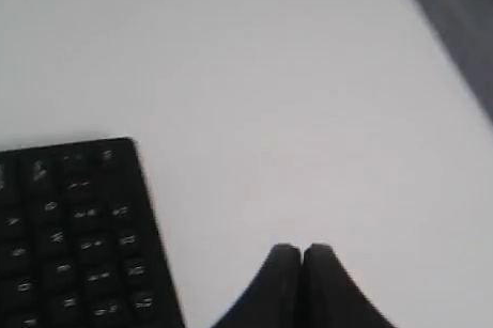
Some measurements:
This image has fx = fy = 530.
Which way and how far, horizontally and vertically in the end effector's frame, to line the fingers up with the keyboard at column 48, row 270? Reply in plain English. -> Shift 130 millimeters to the left and 79 millimeters down.
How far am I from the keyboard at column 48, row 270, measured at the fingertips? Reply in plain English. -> It's 210 millimeters.
